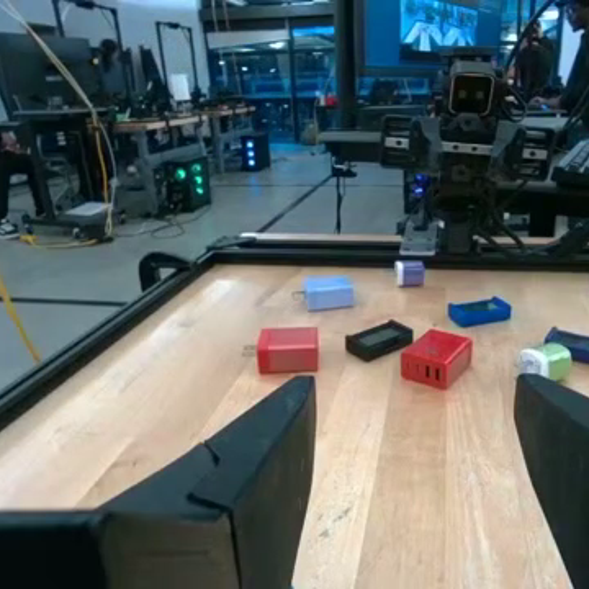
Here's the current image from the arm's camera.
> For this image, determine the depth of the red block at [437, 357].
0.461 metres
> Would you mind estimating how wide the red block at [437, 357] is?
0.058 metres
